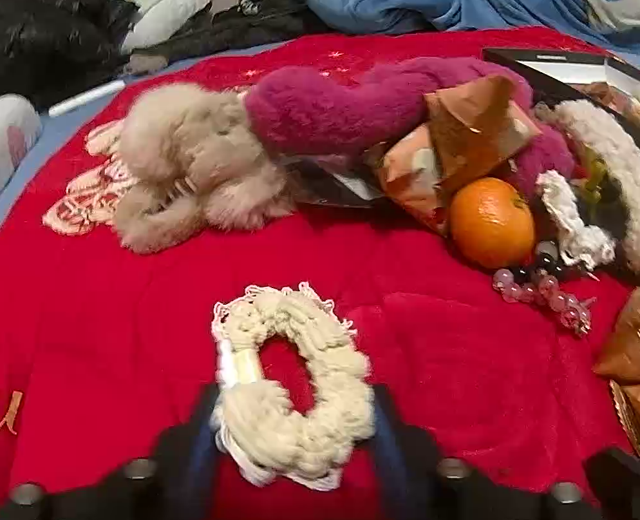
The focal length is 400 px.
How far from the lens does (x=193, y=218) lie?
0.613 feet

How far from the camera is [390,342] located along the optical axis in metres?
0.132

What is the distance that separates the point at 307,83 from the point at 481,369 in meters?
0.134

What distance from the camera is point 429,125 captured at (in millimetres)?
168

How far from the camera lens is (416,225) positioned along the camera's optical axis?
0.604 ft

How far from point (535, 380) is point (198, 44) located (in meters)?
0.955

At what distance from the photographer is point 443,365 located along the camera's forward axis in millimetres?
123

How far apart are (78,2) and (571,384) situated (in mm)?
1067

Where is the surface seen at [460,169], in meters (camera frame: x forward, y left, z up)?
(0.155, -0.059, 0.038)

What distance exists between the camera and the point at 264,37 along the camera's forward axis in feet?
2.699

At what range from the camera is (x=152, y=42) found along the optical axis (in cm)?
88.8

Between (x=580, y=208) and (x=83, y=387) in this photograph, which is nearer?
(x=83, y=387)

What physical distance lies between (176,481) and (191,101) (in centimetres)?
16.3

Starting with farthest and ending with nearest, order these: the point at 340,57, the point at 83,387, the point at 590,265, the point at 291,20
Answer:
the point at 291,20
the point at 340,57
the point at 590,265
the point at 83,387

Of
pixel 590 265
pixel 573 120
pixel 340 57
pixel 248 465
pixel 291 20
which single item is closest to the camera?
pixel 248 465

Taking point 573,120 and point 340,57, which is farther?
point 340,57

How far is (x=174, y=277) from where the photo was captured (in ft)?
0.547

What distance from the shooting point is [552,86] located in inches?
10.86

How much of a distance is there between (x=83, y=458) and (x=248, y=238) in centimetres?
12.0

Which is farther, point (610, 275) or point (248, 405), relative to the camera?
point (610, 275)

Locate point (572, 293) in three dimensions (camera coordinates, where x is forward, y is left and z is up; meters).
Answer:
(0.143, -0.108, -0.012)

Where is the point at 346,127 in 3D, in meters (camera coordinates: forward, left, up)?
(0.169, -0.012, 0.059)

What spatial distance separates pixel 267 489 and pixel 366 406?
36 mm
